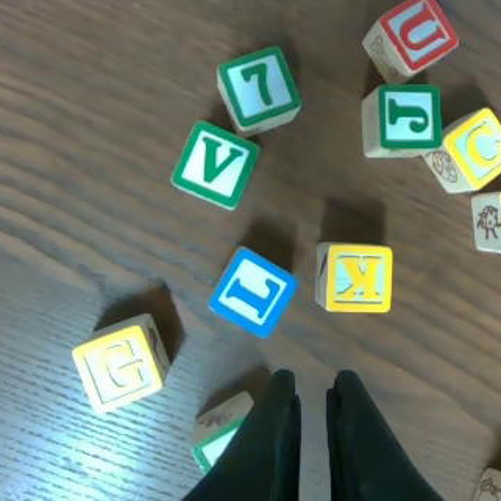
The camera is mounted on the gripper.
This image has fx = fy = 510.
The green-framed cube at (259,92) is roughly 31 mm across.
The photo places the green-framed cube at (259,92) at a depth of 223 mm.
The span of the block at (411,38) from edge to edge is 39 mm.
